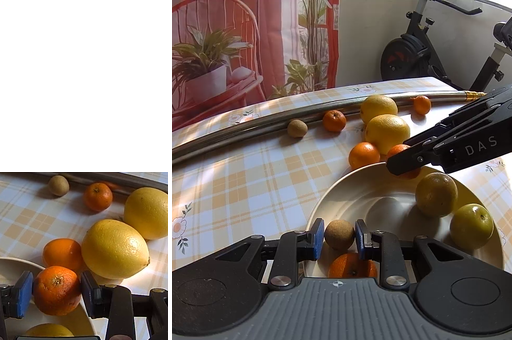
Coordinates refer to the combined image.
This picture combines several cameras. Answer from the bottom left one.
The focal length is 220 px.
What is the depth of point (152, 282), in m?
0.196
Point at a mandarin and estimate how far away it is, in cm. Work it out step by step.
Position in the image: (56, 290)
Opposite edges: (55, 316), (59, 266)
Apparent span = sqrt((59 - 55)^2 + (316 - 266)^2) = 50 px
Physical span: about 3.1 cm
Distance from the camera = focal length * physical span / apparent span = 220 * 3.1 / 50 = 13.6 cm
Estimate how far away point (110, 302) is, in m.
0.095
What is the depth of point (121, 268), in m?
0.177
